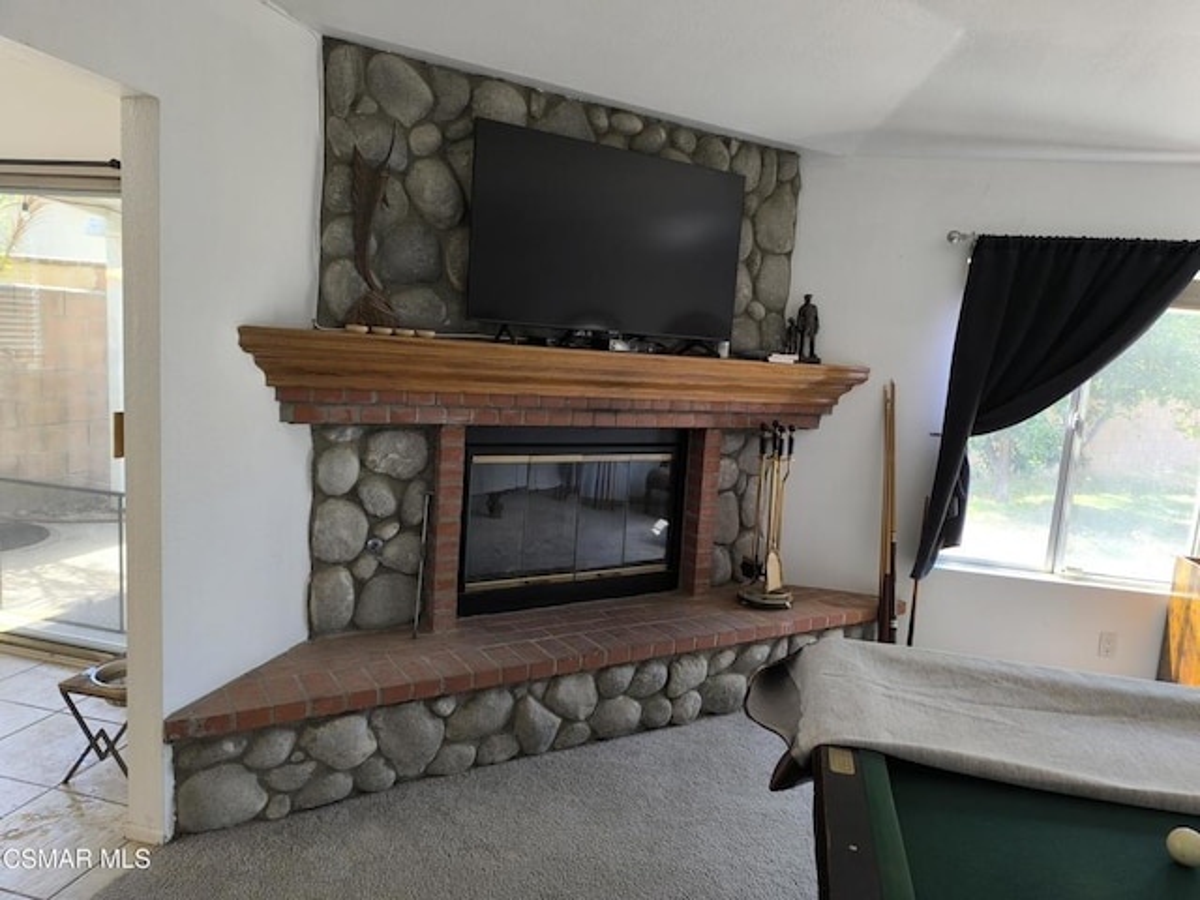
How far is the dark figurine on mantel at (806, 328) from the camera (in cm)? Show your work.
Opposite edges: (808, 293), (808, 362)
Physical size ≈ 32.8 cm
Size in the image = 362 - 293 = 69 px
Focal length ≈ 780 px
Distance from the camera = focal length * physical size / size in the image = 780 * 32.8 / 69 = 370.8 cm
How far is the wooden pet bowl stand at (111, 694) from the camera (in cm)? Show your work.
Opposite edges: (120, 658), (124, 775)
Physical size ≈ 37.6 cm
Size in the image = sqrt((124 - 120)^2 + (775 - 658)^2) = 117 px
Distance from the camera = focal length * physical size / size in the image = 780 * 37.6 / 117 = 250.7 cm
